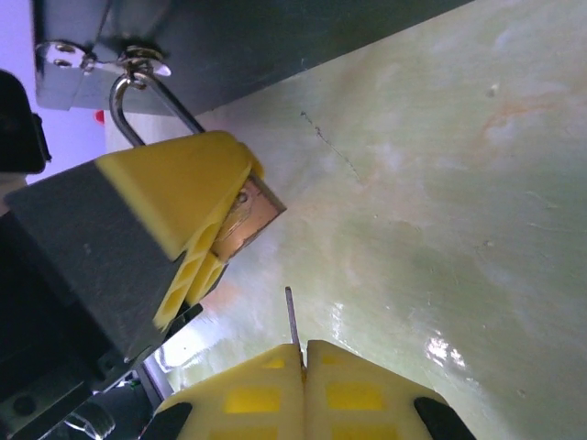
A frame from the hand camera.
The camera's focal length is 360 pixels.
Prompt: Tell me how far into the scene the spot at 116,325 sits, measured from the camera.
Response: Approx. 9.9 centimeters

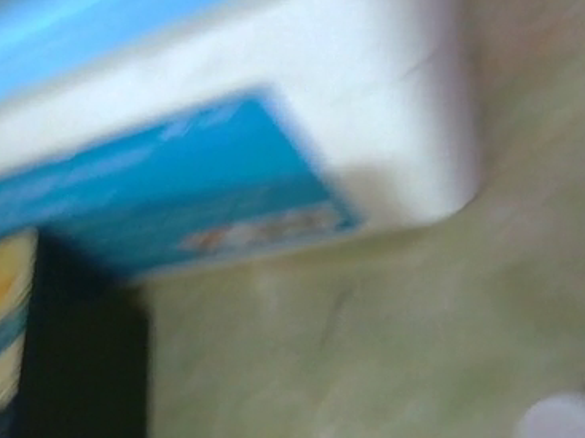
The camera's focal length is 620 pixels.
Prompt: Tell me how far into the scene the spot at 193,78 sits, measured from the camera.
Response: Approx. 19.1 centimeters

